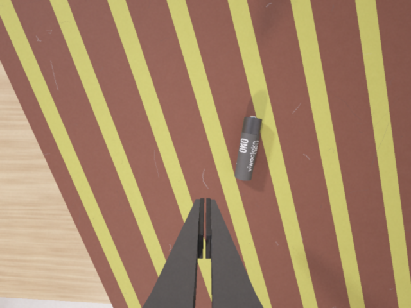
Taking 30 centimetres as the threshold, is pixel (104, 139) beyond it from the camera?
no
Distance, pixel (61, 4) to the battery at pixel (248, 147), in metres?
0.183 metres
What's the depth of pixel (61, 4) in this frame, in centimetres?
14.4 centimetres
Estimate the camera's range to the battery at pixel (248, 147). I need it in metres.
0.143 metres
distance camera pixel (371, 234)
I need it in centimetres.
16.6 centimetres
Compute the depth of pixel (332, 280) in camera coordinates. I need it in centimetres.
17.7 centimetres
